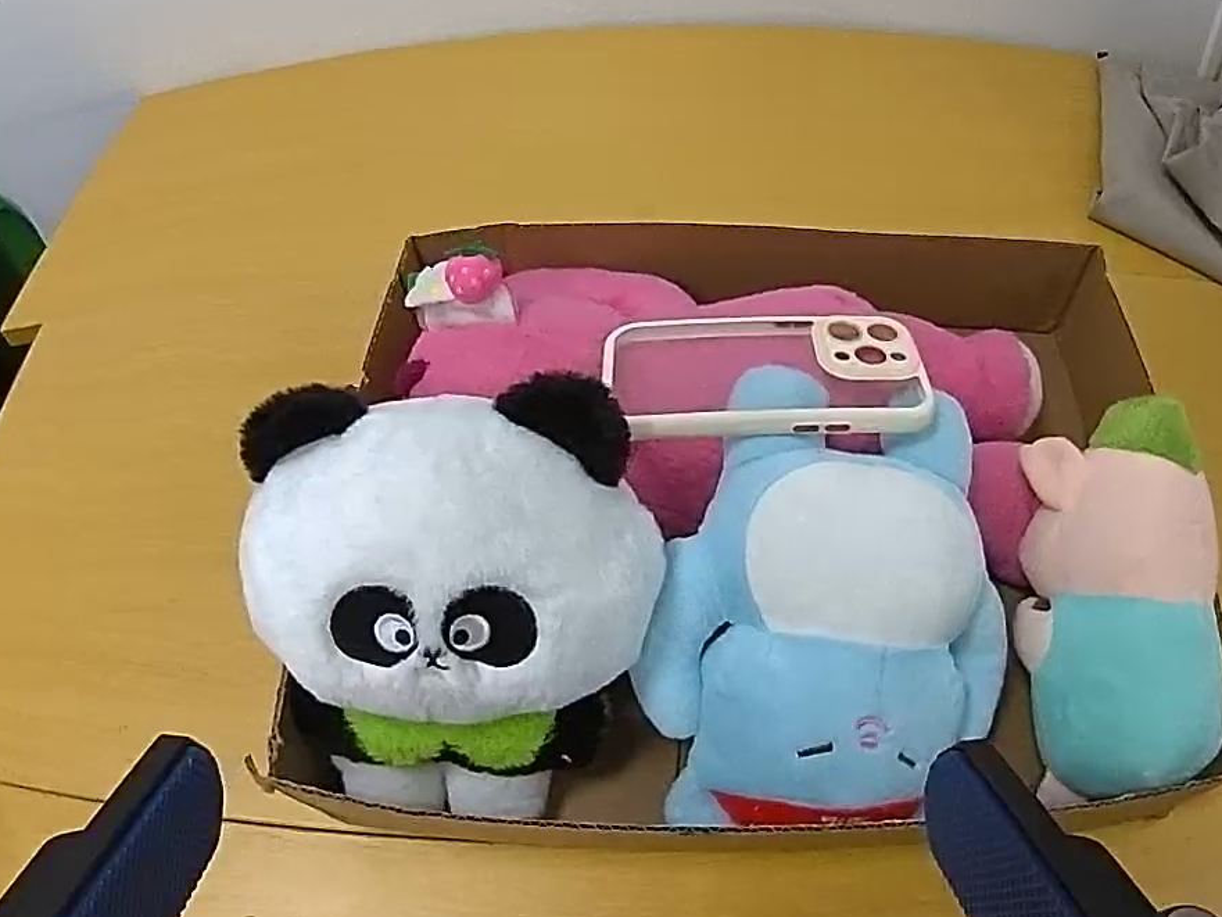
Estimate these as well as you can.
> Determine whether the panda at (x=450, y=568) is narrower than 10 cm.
No
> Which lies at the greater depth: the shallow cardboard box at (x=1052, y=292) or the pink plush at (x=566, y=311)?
The shallow cardboard box
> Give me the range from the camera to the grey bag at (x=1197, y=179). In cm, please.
56.2 cm
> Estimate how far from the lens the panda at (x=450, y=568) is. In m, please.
0.291 m
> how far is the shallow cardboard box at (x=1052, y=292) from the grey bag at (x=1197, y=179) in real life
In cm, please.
26.7 cm
